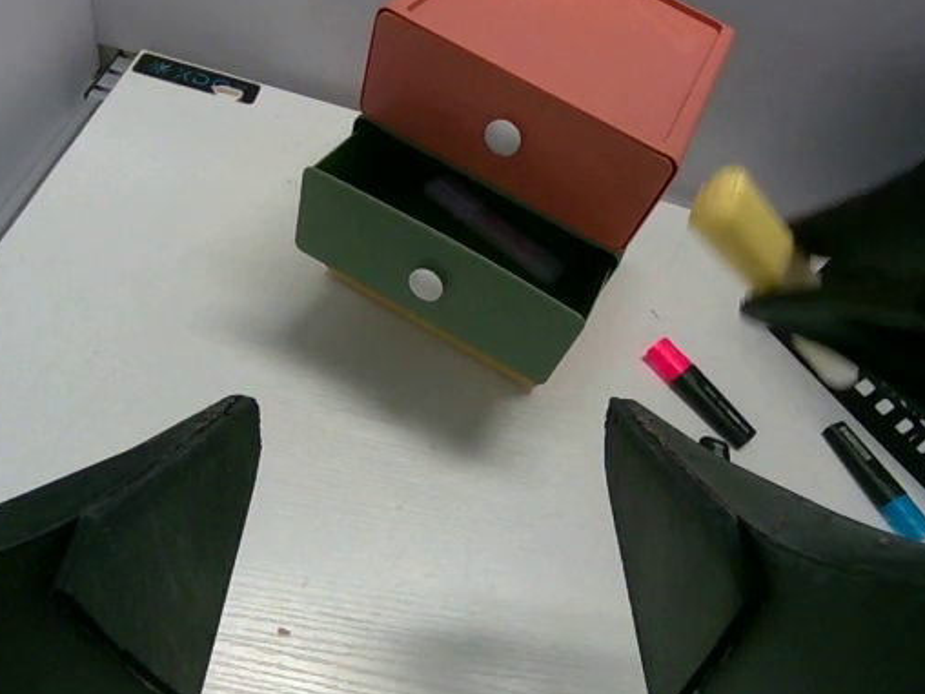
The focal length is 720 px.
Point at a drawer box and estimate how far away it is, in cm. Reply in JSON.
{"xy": [550, 75], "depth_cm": 39.7}
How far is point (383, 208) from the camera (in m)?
0.404
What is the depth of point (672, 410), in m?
0.568
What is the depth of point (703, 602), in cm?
8.9
